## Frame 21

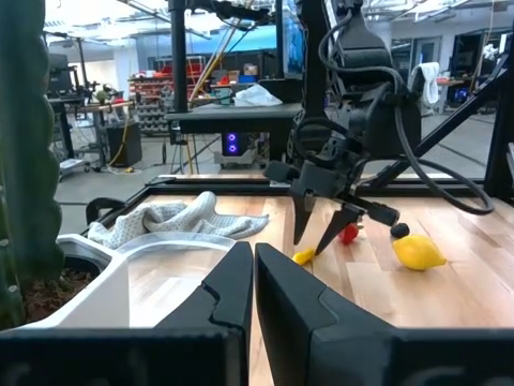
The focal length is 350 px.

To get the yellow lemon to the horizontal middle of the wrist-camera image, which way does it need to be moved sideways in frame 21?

left

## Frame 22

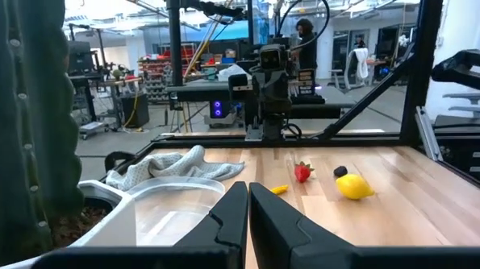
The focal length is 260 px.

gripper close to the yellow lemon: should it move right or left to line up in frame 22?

right

